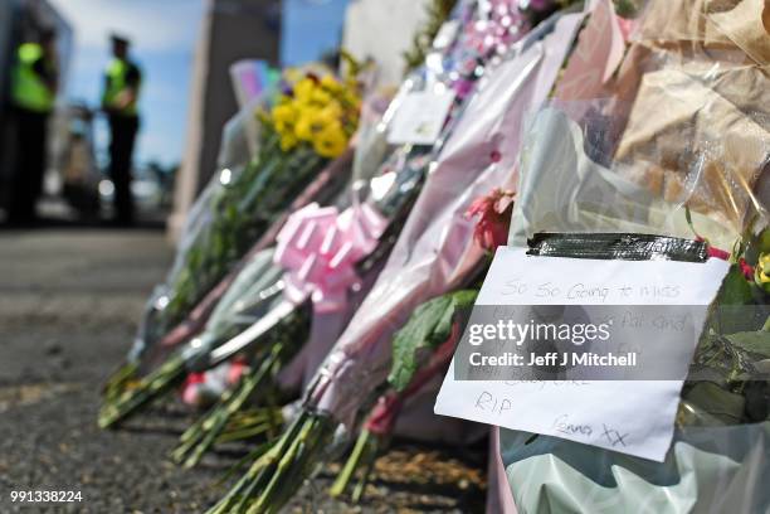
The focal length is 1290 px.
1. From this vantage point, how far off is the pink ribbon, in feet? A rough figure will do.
It's about 4 ft away.
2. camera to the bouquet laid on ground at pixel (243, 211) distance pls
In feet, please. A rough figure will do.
The bouquet laid on ground at pixel (243, 211) sits about 5 ft away.
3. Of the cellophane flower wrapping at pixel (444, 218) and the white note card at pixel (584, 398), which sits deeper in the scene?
The cellophane flower wrapping is the farther one.
